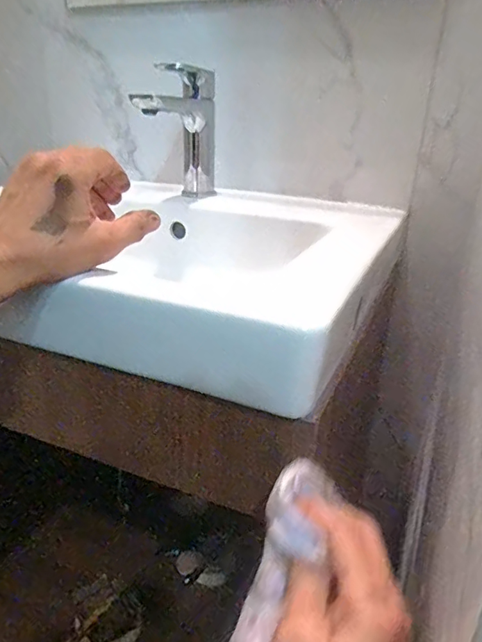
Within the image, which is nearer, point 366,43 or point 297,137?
point 366,43

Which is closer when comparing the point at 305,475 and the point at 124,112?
the point at 305,475

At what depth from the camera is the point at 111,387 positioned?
762 millimetres

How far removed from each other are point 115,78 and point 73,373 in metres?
0.445

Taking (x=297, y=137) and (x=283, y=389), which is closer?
(x=283, y=389)

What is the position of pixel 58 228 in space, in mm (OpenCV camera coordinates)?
(-119, -60, 315)

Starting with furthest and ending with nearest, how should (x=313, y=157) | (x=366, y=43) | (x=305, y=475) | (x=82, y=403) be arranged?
(x=82, y=403) → (x=313, y=157) → (x=366, y=43) → (x=305, y=475)

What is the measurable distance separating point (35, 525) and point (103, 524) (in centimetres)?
10.5

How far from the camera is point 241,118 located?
721 mm

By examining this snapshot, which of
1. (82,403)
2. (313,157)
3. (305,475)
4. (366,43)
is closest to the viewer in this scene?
(305,475)

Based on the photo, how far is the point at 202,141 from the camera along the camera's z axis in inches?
24.95

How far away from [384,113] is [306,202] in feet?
0.480

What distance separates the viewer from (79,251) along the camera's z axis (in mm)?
329

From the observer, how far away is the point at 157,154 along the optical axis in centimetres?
74.7

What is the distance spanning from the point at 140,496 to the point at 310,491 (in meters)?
0.611

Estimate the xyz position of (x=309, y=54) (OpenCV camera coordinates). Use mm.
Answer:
(89, -344, 622)

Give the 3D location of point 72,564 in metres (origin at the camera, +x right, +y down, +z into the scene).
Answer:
(-0.271, 0.392, 0.777)

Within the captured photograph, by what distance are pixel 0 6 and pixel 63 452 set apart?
38.93 inches

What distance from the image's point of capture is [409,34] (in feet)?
1.845

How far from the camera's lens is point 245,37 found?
2.175 feet

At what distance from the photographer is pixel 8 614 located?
73.8 cm

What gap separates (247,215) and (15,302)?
348 mm

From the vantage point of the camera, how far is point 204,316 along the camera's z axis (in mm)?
302
